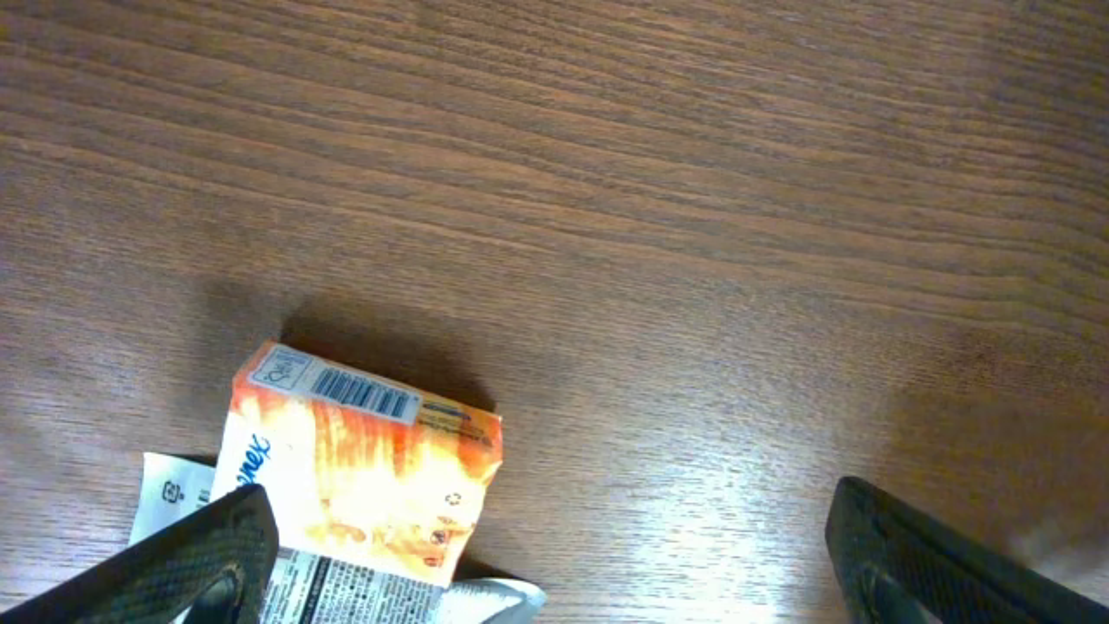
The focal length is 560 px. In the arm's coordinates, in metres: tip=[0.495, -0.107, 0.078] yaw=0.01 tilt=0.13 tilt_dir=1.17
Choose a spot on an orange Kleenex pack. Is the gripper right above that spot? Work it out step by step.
Orange Kleenex pack: pixel (371, 456)
Spot straight below the gripper: (540, 332)
Offset right in the picture ≈ -0.046 m
Offset up in the picture ≈ -0.025 m
Picture right, in the arm's axes = (cos(yaw), sin(yaw)) = (cos(0.01), sin(0.01)) = (1.000, 0.010)
Picture up, in the arm's axes = (-sin(yaw), cos(yaw)) = (-0.010, 1.000)
Move = offset right × picture right + offset up × picture up = -0.046 × (1.000, 0.010) + (-0.025) × (-0.010, 1.000) = (-0.046, -0.025) m
Target = tip + move = (0.495, -0.107) + (-0.046, -0.025) = (0.449, -0.132) m
Length of the move = √((-0.046)² + (-0.025)²) = 0.052 m
Lined up (within 0.02 m)? 0.052 ≥ 0.02, so no
